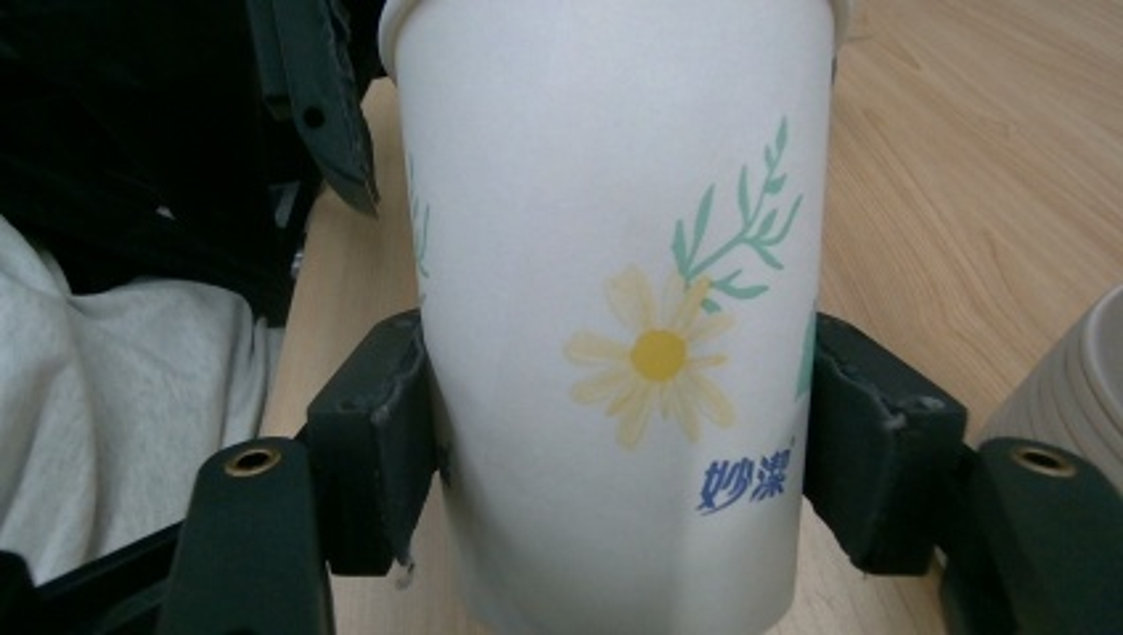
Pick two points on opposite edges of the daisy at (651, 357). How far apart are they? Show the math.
Actual size ~ 1.9 cm
Edges: (568, 357), (724, 357)
Apparent size = 724 - 568 = 156 px
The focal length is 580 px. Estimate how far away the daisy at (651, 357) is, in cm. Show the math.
Depth = focal length * actual size / apparent size = 580 * 1.9 / 156 = 7.1 cm
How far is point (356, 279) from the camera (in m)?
0.313
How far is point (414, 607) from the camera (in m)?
0.201
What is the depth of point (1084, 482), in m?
0.060
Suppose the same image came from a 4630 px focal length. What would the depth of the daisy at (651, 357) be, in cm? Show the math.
Depth = focal length * actual size / apparent size = 4630 * 1.9 / 156 = 56.4 cm
